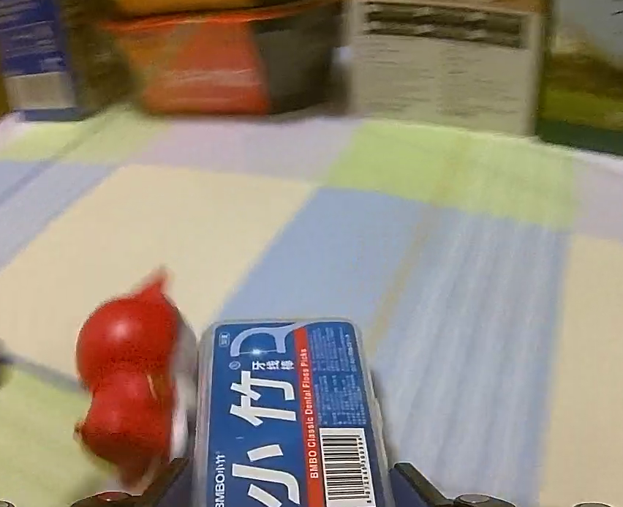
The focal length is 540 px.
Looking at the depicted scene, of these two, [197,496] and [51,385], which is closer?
[197,496]

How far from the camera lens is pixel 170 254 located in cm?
26.9

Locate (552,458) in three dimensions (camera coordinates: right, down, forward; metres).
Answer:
(0.084, 0.067, 0.165)

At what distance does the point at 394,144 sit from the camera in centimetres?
35.0

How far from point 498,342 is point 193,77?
283 mm

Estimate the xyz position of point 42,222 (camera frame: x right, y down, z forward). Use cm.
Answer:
(-16.4, -2.4, 30.7)

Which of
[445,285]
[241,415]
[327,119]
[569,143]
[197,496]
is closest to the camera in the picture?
[197,496]

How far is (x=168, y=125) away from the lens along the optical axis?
1.316ft

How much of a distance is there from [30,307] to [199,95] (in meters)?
0.210

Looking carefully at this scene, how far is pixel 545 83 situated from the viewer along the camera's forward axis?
0.326 metres

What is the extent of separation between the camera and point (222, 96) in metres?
0.385

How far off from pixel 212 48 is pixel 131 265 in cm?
17.5

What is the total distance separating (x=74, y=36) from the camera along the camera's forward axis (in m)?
0.394

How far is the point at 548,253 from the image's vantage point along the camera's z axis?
0.253 meters

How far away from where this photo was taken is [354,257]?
0.257 meters

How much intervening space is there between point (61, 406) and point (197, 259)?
9.9 centimetres

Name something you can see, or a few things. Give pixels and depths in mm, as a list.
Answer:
- red cat figurine (130, 382): 130 mm

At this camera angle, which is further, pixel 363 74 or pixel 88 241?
pixel 363 74
